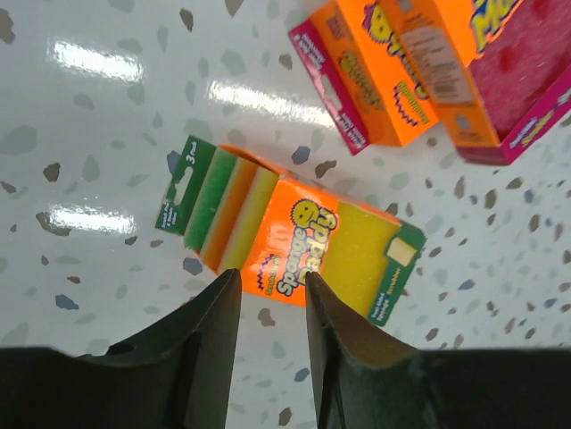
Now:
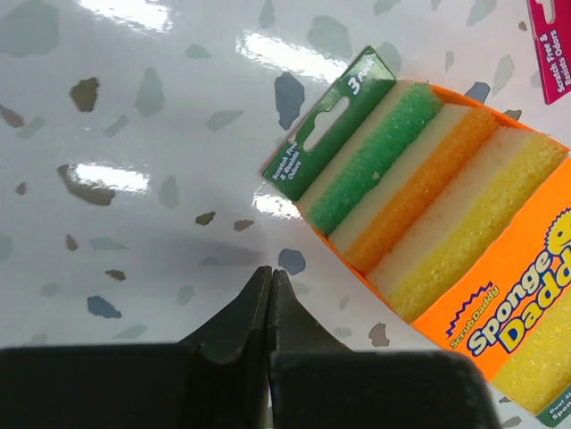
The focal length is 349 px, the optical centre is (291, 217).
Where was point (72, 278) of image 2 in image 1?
[45, 283]
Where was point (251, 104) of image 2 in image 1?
[153, 170]
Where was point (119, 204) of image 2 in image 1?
[75, 234]
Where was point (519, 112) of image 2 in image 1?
[334, 162]
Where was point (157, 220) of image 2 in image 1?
[99, 243]
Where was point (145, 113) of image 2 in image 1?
[88, 180]
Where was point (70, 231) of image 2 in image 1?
[43, 252]
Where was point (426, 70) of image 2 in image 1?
[264, 142]
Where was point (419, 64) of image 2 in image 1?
[258, 139]
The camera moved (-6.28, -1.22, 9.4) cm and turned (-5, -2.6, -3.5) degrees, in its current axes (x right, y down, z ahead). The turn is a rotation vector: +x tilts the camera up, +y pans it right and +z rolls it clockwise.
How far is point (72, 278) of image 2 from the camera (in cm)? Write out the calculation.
Match in image 1: (45, 283)
Lens distortion: small
Corrected for the turn = (45, 283) rotated by (5, 2.6, 3.5) degrees = (68, 236)
Parallax in y = 236 − 278 = -42 px
Pixels from centre = 236 − 217 = 19 px
Depth = (focal length × move down − pixels from centre × move ahead) ÷ parallax = (349 × (-1.22) − 19 × 9.4) ÷ (-42) = (-425.78 − 178.6) ÷ (-42) = -604.38 ÷ (-42) = 14.4 cm
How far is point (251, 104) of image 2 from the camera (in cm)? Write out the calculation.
Match in image 1: (153, 170)
Lens distortion: small
Corrected for the turn = (153, 170) rotated by (5, 2.6, 3.5) degrees = (173, 132)
Parallax in x = 173 − 251 = -78 px
Pixels from centre = 173 − 291 = -118 px
Depth = (focal length × move right − pixels from centre × move ahead) ÷ parallax = (349 × (-6.28) − (-118) × 9.4) ÷ (-78) = (-2191.72 − (-1109.2)) ÷ (-78) = -1082.52 ÷ (-78) = 13.9 cm
